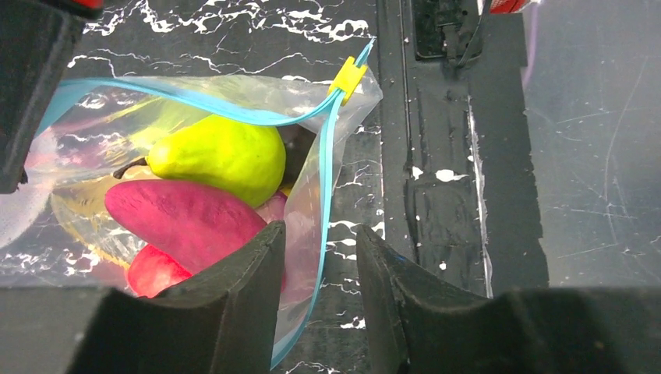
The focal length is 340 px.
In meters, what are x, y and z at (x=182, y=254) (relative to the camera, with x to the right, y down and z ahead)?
(-0.084, 0.038, 0.198)

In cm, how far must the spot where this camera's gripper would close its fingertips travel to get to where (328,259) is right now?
19.7

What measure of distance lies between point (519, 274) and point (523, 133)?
141mm

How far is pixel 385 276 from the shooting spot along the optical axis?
0.087m

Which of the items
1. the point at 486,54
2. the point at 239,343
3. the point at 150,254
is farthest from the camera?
the point at 486,54

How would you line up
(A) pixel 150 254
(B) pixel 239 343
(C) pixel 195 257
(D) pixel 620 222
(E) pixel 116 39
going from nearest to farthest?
1. (B) pixel 239 343
2. (C) pixel 195 257
3. (A) pixel 150 254
4. (D) pixel 620 222
5. (E) pixel 116 39

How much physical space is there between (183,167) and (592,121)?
15.10 inches

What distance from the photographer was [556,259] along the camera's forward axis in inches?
12.41

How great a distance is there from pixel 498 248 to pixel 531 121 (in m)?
0.136

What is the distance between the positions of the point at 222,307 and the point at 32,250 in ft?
1.455

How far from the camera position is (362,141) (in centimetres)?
36.0

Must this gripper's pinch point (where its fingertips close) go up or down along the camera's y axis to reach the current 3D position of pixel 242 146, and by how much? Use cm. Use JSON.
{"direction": "up", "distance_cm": 4.7}

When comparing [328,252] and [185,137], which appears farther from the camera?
[328,252]

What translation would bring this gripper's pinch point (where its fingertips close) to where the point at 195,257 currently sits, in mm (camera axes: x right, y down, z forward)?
(-74, 22, 49)

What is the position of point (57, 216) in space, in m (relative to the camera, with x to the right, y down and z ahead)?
(-0.305, 0.030, 0.380)

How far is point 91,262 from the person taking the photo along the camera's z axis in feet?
1.197

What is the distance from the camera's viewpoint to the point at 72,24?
8.4cm

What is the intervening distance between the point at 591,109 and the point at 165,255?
0.413 meters

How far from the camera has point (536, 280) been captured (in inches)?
12.35

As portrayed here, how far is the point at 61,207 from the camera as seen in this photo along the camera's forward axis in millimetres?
381

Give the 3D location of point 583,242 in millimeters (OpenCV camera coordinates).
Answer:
(246, 50, 316)

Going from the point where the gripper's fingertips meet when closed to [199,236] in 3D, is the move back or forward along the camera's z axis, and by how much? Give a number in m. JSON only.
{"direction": "forward", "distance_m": 0.047}

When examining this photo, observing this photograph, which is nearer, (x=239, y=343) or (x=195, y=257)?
(x=239, y=343)

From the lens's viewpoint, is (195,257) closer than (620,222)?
Yes

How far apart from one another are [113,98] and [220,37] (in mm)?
148

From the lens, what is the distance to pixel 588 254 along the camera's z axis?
31.3 cm

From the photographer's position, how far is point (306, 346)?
32.5cm
